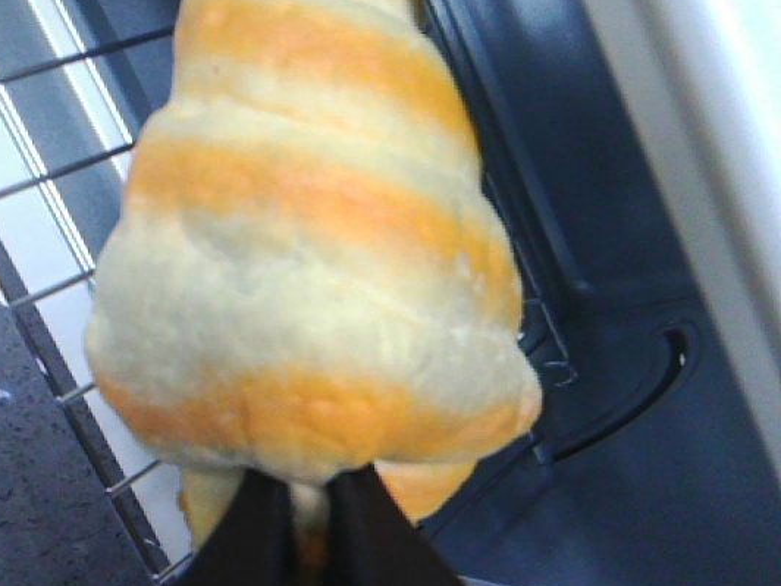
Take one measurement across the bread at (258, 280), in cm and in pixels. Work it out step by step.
Real span ≈ 7.1 cm
Edge pixels: (85, 336), (491, 207)
Apparent span = sqrt((491 - 85)^2 + (336 - 207)^2) = 426 px
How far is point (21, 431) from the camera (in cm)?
22.5
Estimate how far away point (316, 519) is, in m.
0.09
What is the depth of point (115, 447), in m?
0.23
